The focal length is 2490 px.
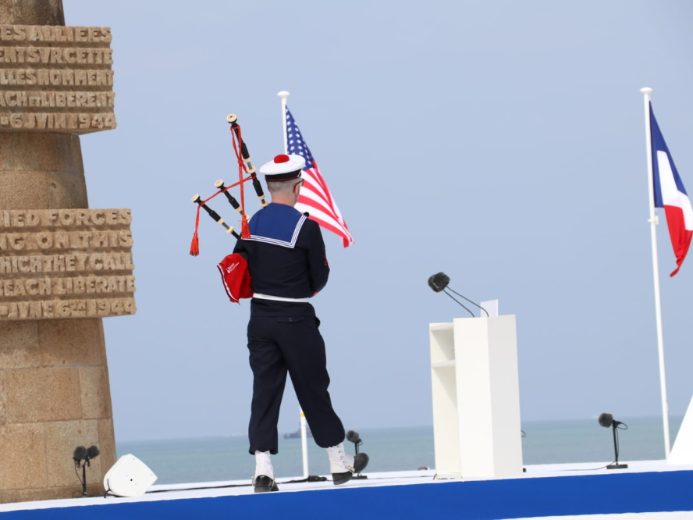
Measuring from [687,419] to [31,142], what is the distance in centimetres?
614

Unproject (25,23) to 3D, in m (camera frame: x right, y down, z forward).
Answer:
(-2.60, -1.91, 20.17)

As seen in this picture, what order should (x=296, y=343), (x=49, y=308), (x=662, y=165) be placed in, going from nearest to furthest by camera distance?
(x=296, y=343), (x=49, y=308), (x=662, y=165)

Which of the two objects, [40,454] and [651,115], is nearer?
[40,454]

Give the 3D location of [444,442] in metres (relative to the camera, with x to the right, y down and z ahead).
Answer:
(0.72, 1.34, 18.25)

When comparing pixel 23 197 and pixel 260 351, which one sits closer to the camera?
pixel 260 351

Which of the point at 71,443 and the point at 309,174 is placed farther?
the point at 309,174

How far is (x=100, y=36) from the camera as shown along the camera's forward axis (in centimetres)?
1986

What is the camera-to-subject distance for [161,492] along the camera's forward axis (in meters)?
17.3

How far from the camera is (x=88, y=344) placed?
1992 cm

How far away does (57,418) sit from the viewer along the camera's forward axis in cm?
1953

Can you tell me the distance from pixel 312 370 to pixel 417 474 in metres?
4.19

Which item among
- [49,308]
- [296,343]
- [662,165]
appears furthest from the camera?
[662,165]

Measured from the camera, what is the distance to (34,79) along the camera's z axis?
1944 centimetres

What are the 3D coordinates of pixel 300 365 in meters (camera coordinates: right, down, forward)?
(-0.29, 0.66, 15.75)

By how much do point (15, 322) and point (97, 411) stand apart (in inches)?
44.7

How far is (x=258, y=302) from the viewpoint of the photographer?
631 inches

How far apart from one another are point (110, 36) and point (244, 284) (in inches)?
183

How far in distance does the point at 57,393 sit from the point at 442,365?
11.7 ft

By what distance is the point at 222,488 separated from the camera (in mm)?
18444

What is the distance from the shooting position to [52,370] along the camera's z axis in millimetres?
19530

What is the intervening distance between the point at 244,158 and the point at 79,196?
4.15 m

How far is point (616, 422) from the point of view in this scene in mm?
18941
